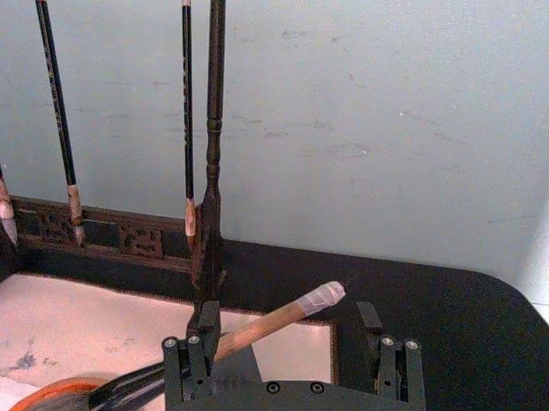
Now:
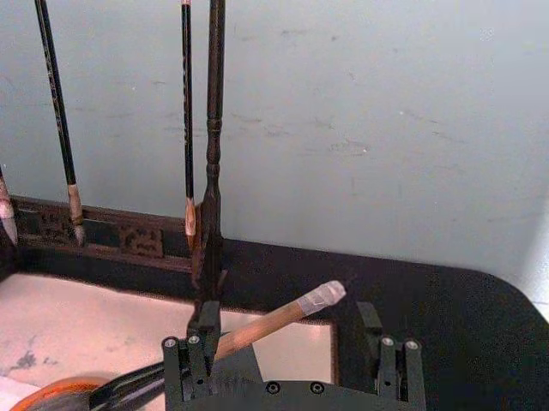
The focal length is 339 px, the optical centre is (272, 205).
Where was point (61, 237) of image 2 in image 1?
[60, 238]
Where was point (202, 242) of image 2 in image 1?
[201, 243]
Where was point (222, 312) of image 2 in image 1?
[222, 312]
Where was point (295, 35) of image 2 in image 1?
[295, 36]
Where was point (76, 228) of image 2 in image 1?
[76, 228]
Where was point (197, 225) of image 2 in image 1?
[197, 226]
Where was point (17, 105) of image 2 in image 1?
[17, 106]
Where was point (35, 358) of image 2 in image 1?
[35, 358]
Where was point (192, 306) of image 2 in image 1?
[192, 307]
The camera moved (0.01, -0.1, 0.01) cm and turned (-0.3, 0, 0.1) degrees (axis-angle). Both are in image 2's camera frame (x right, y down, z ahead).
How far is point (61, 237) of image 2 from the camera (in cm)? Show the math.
Match in image 1: (60, 238)
Lens distortion: small
With the camera's turn undone = (60, 238) rotated by (0.3, 0, -0.1) degrees = (60, 237)
Disparity in x = 60 − 61 = -1 px, too small to triangulate
Depth ≈ 35.7 cm
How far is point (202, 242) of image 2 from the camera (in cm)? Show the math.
Match in image 1: (201, 243)
Lens distortion: small
With the camera's turn undone = (201, 243) rotated by (0.3, 0, -0.1) degrees = (201, 241)
Disparity in x = 201 − 202 = -1 px, too small to triangulate
Depth ≈ 31.8 cm
